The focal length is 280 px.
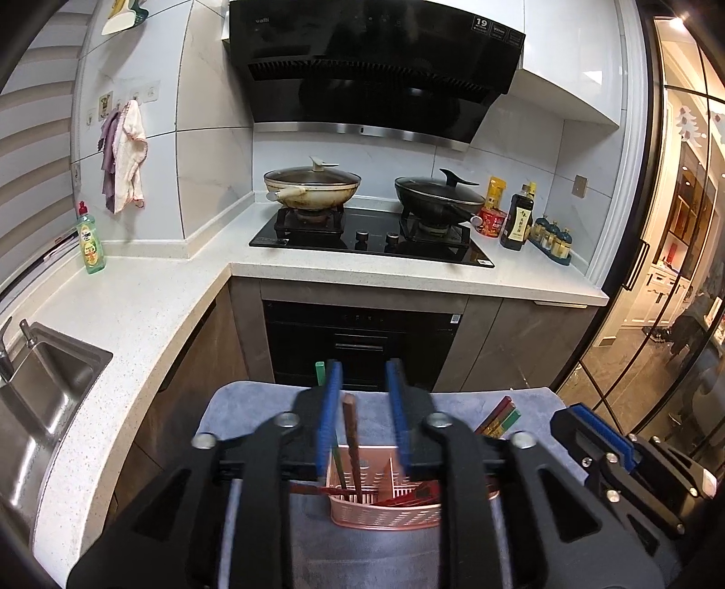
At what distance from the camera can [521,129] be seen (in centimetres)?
98.6

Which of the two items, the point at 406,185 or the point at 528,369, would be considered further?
the point at 528,369

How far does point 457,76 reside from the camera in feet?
2.08

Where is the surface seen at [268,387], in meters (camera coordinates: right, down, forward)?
(-0.168, 0.166, 0.457)

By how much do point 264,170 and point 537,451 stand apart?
4.236 feet

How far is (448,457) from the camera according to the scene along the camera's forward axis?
65 millimetres

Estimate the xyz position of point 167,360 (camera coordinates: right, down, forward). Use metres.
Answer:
(-0.354, 0.121, 0.406)

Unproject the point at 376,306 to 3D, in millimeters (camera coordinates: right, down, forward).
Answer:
(37, 35, 782)

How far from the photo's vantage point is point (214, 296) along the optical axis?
23.69 inches

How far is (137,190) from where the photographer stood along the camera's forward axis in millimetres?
541

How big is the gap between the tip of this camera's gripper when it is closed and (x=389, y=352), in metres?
0.78

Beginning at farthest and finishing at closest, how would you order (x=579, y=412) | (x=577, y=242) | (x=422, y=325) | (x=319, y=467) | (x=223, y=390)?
(x=577, y=242), (x=422, y=325), (x=223, y=390), (x=579, y=412), (x=319, y=467)

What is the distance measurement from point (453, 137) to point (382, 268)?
0.69m

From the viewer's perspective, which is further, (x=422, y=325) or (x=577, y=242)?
(x=577, y=242)

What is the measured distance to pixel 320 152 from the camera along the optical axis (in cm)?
106.5

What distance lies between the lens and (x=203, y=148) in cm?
64.9

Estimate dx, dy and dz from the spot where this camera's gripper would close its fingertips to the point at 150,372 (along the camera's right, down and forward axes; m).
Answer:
(-0.352, 0.096, 0.220)

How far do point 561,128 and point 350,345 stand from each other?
1.44 metres

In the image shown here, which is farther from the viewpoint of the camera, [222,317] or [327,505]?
[222,317]

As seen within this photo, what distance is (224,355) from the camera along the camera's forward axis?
2.350ft

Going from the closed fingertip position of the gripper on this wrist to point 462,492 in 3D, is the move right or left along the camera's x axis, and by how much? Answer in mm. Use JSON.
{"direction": "right", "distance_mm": 24}

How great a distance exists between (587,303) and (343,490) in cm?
103.4

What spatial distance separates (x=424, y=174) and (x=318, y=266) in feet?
2.38

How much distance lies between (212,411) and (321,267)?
1.423ft

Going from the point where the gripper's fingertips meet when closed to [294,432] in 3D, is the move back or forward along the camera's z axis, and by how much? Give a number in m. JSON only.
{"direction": "back", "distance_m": 0.054}

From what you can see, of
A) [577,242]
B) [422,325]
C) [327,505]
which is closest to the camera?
[327,505]

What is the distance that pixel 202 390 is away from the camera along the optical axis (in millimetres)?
571
